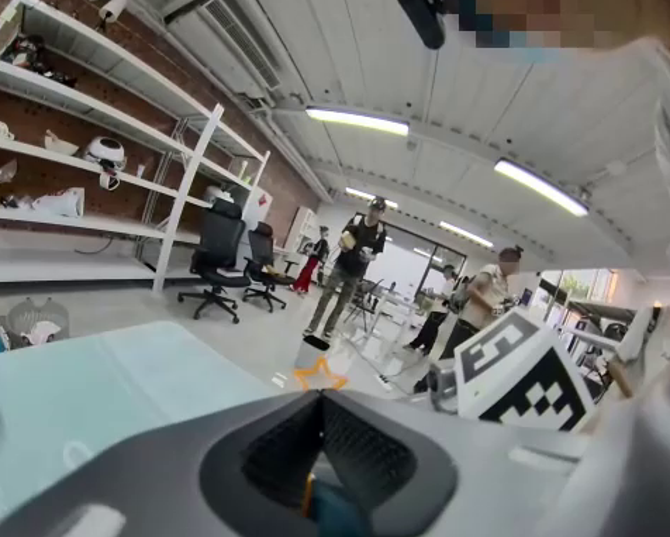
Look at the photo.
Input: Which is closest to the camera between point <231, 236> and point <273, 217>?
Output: Point <231, 236>
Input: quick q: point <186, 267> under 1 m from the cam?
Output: Nope
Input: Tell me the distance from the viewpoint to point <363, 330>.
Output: About 3.41 m
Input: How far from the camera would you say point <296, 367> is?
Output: About 1.62 m
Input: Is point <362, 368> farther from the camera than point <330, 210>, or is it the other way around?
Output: Point <330, 210>
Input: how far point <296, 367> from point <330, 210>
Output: About 4.13 m
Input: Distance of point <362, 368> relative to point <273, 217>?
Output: About 3.40 m
